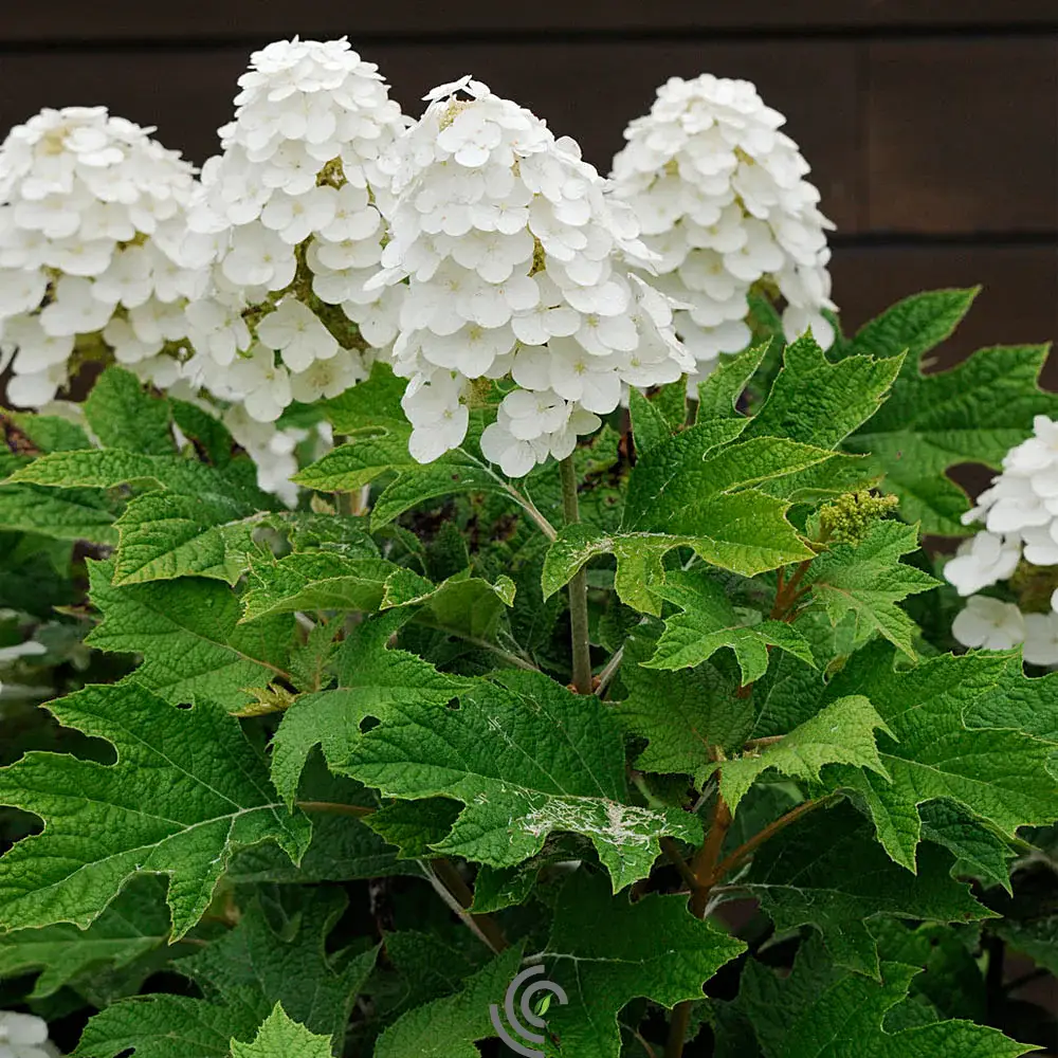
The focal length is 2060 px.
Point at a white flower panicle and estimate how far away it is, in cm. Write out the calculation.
Position in the image: (514, 283)
Edge pixels: (454, 83), (568, 454)
Size in the image = √((568 − 454)² + (454 − 83)²) = 388 px
True size ≈ 18.5 cm
Distance = focal length × true size / size in the image = 2060 × 18.5 / 388 = 98.2 cm
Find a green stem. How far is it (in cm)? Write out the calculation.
Position in the image: (576, 588)
Edge pixels: (567, 457), (584, 692)
Size in the image = √((584 − 567)² + (692 − 457)²) = 236 px
True size ≈ 12.3 cm
Distance = focal length × true size / size in the image = 2060 × 12.3 / 236 = 107.4 cm
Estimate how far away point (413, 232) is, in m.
0.981
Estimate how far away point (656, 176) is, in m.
1.357
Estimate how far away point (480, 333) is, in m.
0.982
